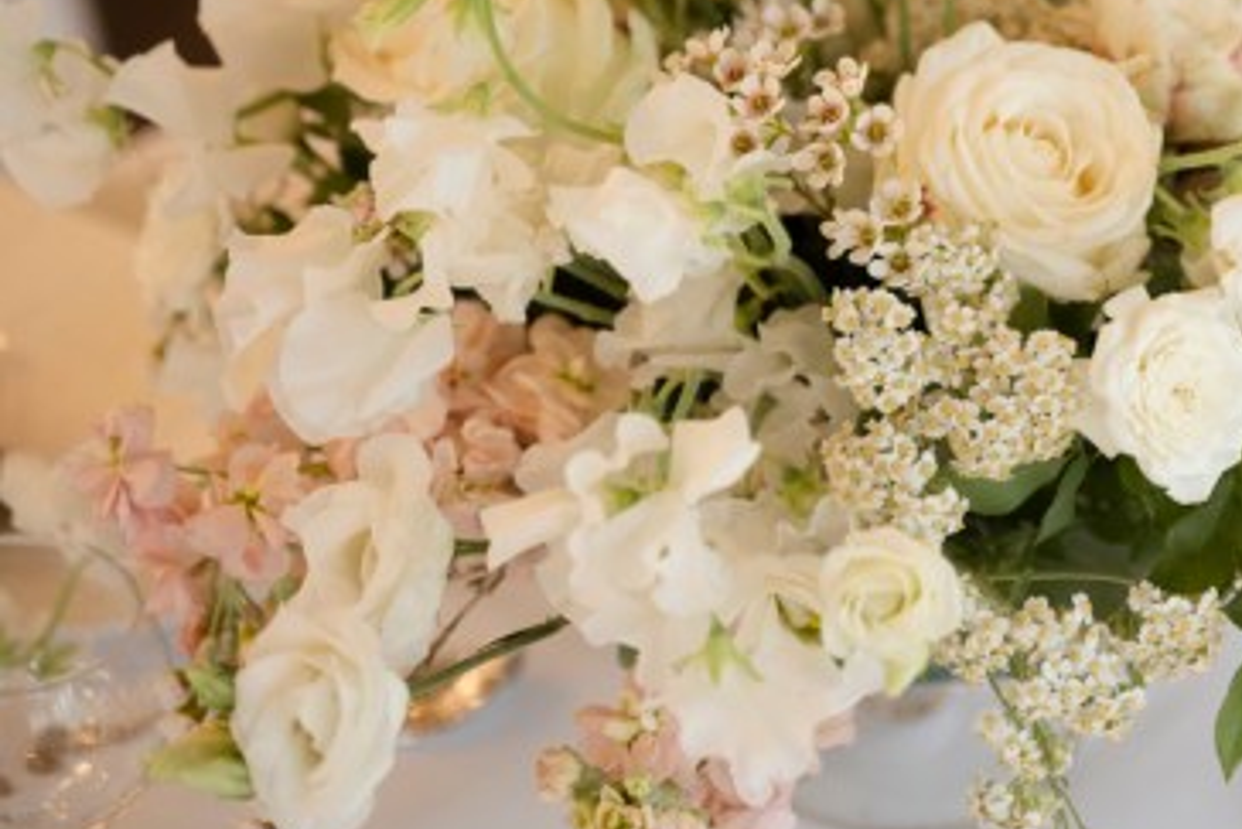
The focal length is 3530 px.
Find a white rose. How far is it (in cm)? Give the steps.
Location: (1035, 155)
Edge pixels: (926, 52), (1141, 260)
Apparent size = sqrt((1141 - 926)^2 + (260 - 52)^2) = 299 px
True size: about 7.6 cm
Depth = focal length * true size / apparent size = 3530 * 7.6 / 299 = 89.7 cm
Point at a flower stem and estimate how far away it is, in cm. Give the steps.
Location: (486, 656)
Edge pixels: (411, 690), (564, 619)
Apparent size = sqrt((564 - 411)^2 + (690 - 619)^2) = 169 px
True size: about 4.4 cm
Depth = focal length * true size / apparent size = 3530 * 4.4 / 169 = 91.9 cm
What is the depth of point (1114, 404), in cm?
87.7
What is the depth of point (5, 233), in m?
1.312
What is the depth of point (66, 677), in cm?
104.8
